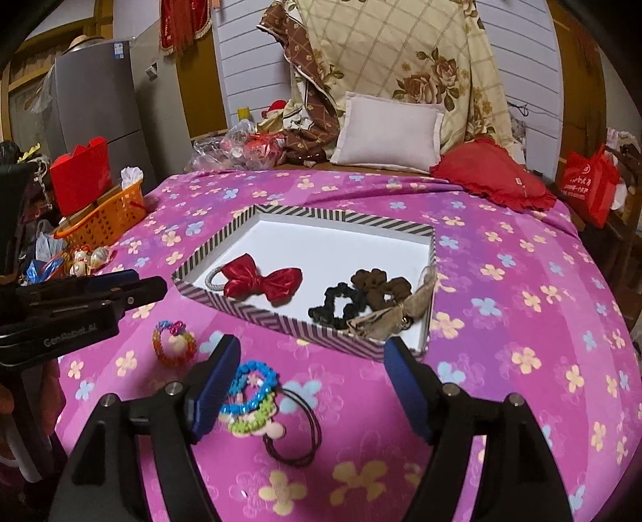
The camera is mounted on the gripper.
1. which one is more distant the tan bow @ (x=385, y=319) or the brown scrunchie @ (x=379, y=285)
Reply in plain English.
The brown scrunchie is farther.
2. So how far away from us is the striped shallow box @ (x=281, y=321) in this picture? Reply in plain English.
Maybe 9.7 in.
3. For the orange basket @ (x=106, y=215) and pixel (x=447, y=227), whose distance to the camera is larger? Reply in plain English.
The orange basket @ (x=106, y=215) is the farther one.
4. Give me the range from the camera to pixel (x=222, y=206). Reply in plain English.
Depth: 22.7 in.
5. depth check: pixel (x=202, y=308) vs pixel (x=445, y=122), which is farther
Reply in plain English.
Farther: pixel (x=445, y=122)
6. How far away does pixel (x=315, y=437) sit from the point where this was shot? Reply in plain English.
Estimated at 6.9 in.
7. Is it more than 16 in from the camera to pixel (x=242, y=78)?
Yes.
